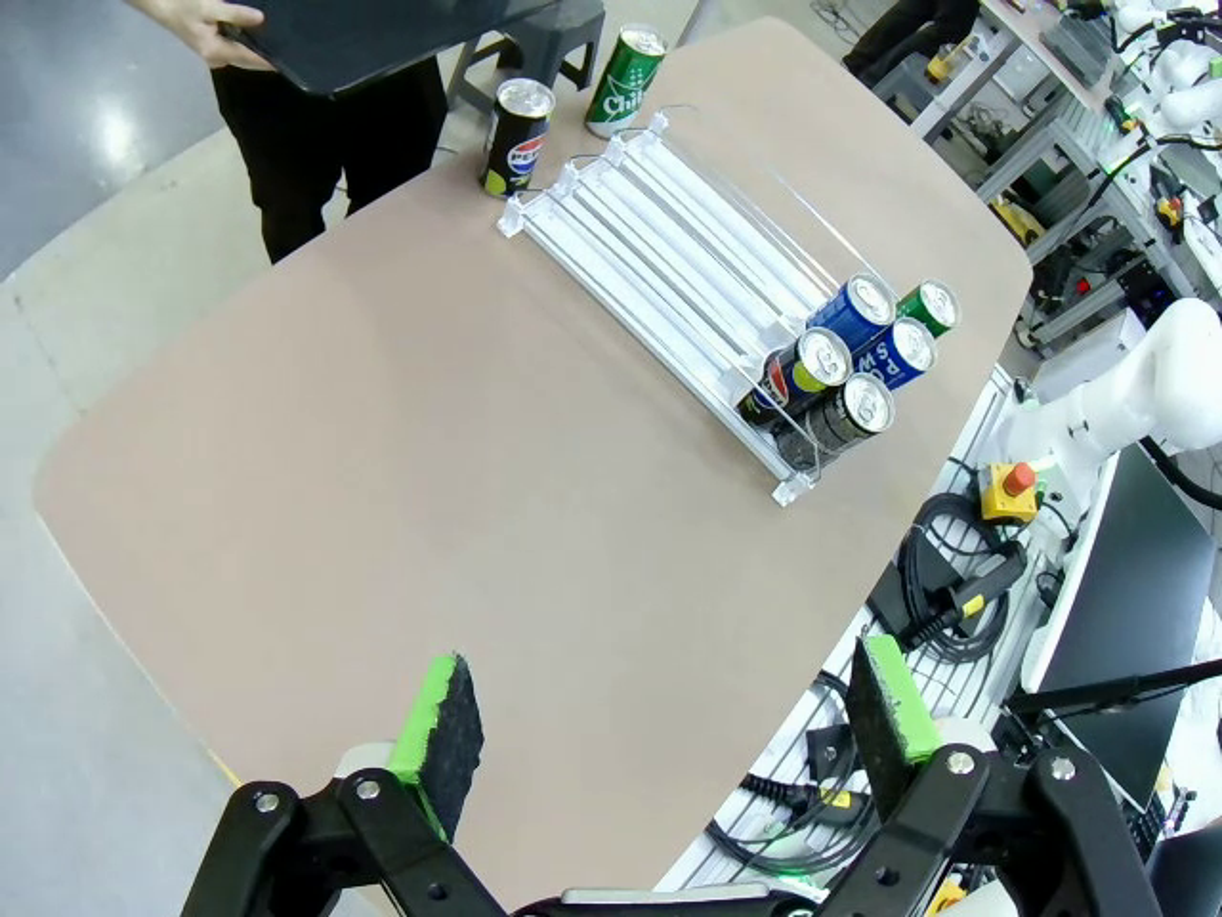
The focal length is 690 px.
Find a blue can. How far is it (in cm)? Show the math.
Position in the image: (860, 310)
Opposite edges: (837, 296), (876, 336)
Size in pixels = sqrt((876 - 837)^2 + (336 - 296)^2) = 56 px
Real size ≈ 4.7 cm
Distance = focal length * real size / size in pixels = 690 * 4.7 / 56 = 57.9 cm
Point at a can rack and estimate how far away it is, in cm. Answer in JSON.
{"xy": [715, 285], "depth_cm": 67.9}
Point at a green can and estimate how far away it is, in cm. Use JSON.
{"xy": [930, 304], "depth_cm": 58.1}
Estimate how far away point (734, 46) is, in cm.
85.7
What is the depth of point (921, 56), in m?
2.06
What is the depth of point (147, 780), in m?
1.03
